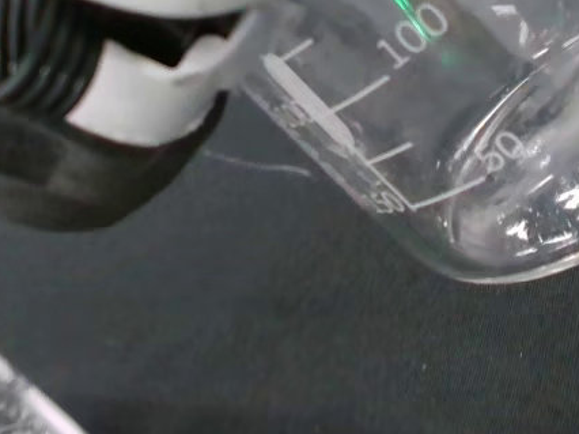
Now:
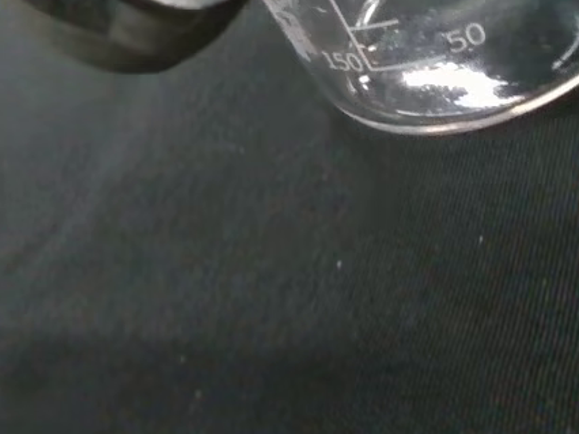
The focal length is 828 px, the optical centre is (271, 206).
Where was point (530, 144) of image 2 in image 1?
[552, 291]
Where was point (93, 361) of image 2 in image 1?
[247, 427]
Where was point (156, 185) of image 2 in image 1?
[281, 304]
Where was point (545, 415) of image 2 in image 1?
out of view
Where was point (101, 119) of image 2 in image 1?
[228, 251]
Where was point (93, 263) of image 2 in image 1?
[237, 358]
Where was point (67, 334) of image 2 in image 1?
[223, 408]
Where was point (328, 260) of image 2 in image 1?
[416, 362]
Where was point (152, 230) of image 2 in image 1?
[281, 336]
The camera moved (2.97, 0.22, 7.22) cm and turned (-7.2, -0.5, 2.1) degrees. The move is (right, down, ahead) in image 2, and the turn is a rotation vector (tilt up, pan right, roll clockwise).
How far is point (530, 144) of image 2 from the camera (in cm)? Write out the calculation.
Match in image 1: (552, 291)
Lens distortion: small
Corrected for the turn = (552, 291) rotated by (7.2, 0.5, -2.1) degrees = (560, 176)
Parallax in y = 176 − 144 = 32 px
Pixels from centre = 176 − 206 = -30 px
Depth = (focal length × move down − pixels from centre × move ahead) ÷ parallax = (828 × 0.22 − (-30) × 7.22) ÷ 32 = (182.16 − (-216.6)) ÷ 32 = 398.76 ÷ 32 = 12.5 cm
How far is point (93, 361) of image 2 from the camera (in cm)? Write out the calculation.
Match in image 1: (247, 427)
Lens distortion: small
Corrected for the turn = (247, 427) rotated by (7.2, 0.5, -2.1) degrees = (261, 319)
Parallax in x = 261 − 93 = 168 px
Pixels from centre = 261 − 271 = -10 px
Depth = (focal length × move right − pixels from centre × move ahead) ÷ parallax = (828 × 2.97 − (-10) × 7.22) ÷ 168 = (2459.16 − (-72.2)) ÷ 168 = 2531.36 ÷ 168 = 15.1 cm
